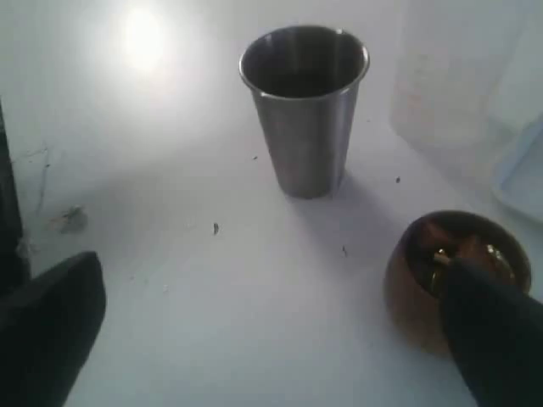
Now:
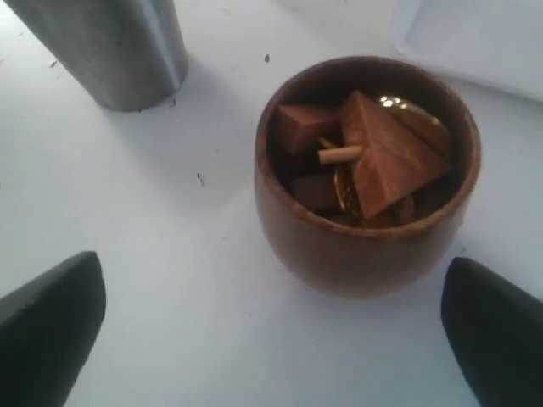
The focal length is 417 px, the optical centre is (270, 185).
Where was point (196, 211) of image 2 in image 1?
[340, 273]
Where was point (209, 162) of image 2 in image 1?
[351, 242]
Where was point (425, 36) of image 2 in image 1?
[516, 188]
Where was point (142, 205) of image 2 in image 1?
[305, 261]
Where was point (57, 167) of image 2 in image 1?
[254, 224]
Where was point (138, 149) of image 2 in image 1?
[306, 224]
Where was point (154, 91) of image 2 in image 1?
[321, 189]
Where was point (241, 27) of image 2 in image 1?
[382, 156]
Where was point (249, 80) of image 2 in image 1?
[384, 193]
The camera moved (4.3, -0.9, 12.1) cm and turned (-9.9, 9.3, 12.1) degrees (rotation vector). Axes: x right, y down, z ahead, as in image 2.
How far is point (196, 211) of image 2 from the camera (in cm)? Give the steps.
Same point in image 1: (340, 273)
Lens distortion: small
Corrected for the turn = (340, 273) rotated by (9.9, -9.3, -12.1) degrees = (280, 190)
Shift in x = 280 - 196 = 84 px
Pixels from centre = 280 - 270 = 10 px
Depth = (focal length * move right - pixels from centre * move ahead) / shift = (417 * 4.3 - 10 * 12.1) / 84 = (1793.1 - 121) / 84 = 1672.1 / 84 = 19.9 cm
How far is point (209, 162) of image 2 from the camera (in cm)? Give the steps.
Same point in image 1: (351, 242)
Lens distortion: small
Corrected for the turn = (351, 242) rotated by (9.9, -9.3, -12.1) degrees = (285, 159)
Shift in x = 285 - 209 = 76 px
Pixels from centre = 285 - 270 = 15 px
Depth = (focal length * move right - pixels from centre * move ahead) / shift = (417 * 4.3 - 15 * 12.1) / 76 = (1793.1 - 181.5) / 76 = 1611.6 / 76 = 21.2 cm
